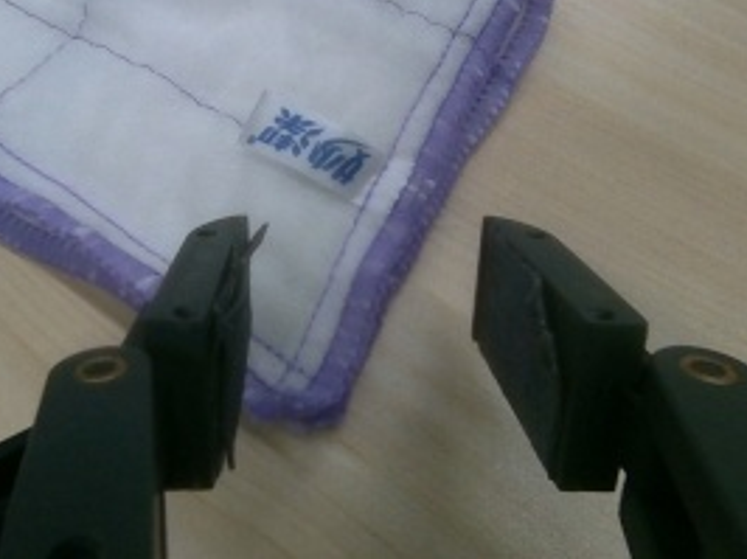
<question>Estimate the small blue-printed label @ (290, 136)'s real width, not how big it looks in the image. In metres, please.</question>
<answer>0.013 metres</answer>
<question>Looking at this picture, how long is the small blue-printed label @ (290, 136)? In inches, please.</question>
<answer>1.2 inches</answer>
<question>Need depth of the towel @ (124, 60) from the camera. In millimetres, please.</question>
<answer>150 millimetres</answer>
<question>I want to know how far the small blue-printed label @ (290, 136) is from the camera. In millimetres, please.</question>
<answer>135 millimetres</answer>
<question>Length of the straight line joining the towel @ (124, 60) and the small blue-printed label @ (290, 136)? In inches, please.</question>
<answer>1.9 inches</answer>
